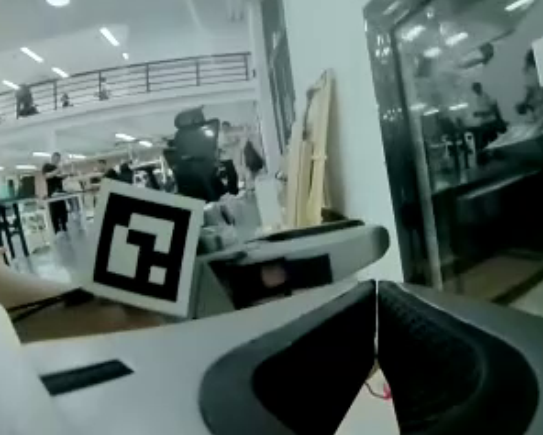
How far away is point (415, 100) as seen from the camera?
0.180m

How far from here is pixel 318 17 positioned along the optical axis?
65.20 inches

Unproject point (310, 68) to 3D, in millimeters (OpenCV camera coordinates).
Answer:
(254, -1176, 2012)

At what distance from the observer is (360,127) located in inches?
55.79

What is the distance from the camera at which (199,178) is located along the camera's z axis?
7.195ft

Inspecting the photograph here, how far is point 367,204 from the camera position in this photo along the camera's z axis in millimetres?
1562

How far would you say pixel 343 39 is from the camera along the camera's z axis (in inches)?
52.98

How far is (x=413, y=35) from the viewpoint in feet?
0.508

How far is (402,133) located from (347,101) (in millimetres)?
1468

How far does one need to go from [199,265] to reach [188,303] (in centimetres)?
2.1

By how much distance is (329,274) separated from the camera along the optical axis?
0.177 m

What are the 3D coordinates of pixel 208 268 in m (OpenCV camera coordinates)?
(-0.035, 0.028, 0.164)

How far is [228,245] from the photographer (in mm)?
193

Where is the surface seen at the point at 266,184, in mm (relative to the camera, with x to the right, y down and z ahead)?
(-49, -309, 2710)

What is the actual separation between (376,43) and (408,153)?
102mm

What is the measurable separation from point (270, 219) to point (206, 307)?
8.212 ft

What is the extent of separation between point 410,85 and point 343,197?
1770 millimetres
